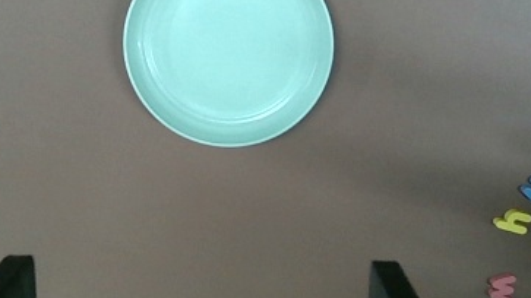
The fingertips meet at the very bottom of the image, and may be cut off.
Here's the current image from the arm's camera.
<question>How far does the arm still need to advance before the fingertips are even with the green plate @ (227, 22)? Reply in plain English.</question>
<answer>0.398 m along the approach axis.</answer>
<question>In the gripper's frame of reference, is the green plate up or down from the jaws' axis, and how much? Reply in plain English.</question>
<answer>Move 0.077 m up.</answer>
